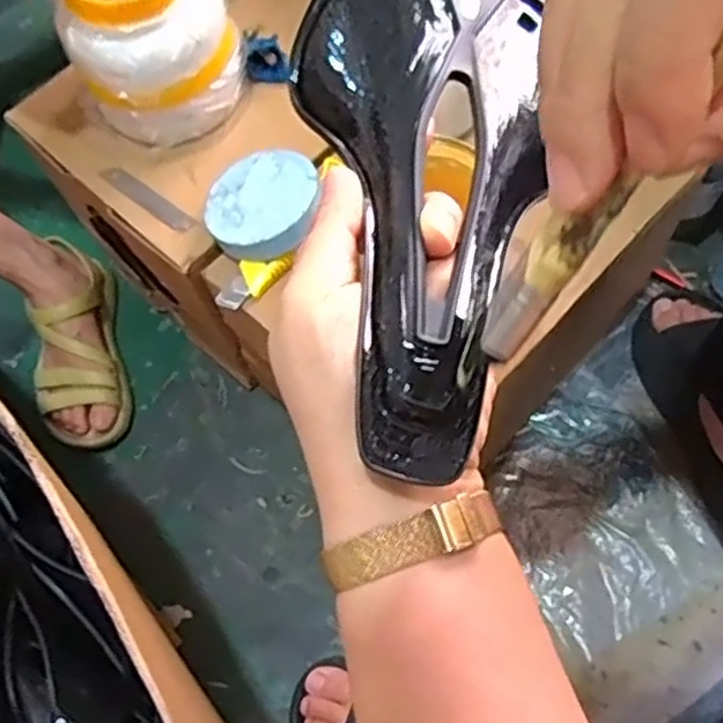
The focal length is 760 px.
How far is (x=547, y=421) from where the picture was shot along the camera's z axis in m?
0.800

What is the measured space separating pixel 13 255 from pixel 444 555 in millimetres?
671

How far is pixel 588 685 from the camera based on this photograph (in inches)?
27.17

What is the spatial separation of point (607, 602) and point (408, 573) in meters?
0.556

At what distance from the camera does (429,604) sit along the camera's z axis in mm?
232

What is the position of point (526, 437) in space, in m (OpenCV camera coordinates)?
(0.178, 0.083, 0.794)

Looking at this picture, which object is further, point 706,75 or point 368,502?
point 368,502

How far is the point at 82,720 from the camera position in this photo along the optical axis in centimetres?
62.3

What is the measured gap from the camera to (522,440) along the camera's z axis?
0.794 metres

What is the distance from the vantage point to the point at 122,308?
876 mm

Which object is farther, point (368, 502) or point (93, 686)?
point (93, 686)

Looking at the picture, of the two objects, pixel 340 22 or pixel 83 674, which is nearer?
pixel 340 22

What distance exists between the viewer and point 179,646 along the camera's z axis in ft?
2.382

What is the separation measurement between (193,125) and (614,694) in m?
0.637

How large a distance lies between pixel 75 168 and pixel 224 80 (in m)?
0.151

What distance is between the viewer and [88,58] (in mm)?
605

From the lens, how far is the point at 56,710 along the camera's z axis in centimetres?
61.7

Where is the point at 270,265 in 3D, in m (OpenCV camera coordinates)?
(-0.070, -0.073, 0.600)

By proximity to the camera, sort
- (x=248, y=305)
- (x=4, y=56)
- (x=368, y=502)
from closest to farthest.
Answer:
1. (x=368, y=502)
2. (x=248, y=305)
3. (x=4, y=56)

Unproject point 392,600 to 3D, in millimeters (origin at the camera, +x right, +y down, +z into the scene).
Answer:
(10, 75, 230)

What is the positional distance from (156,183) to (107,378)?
0.800ft

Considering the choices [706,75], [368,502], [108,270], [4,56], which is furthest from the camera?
[4,56]

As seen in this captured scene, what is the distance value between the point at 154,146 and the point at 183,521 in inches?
14.55
